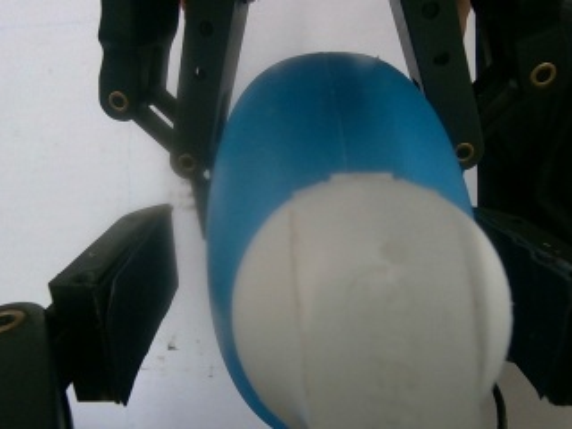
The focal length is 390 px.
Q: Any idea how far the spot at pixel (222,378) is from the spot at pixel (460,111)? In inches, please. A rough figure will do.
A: ~12 inches
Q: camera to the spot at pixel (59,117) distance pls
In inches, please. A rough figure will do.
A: ~14 inches
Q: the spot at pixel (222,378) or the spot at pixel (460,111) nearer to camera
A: The spot at pixel (460,111)
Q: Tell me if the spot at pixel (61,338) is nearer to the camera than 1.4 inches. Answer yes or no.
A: No
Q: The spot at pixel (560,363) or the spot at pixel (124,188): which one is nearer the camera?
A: The spot at pixel (560,363)
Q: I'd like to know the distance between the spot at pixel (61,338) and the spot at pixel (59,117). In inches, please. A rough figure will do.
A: ~14 inches
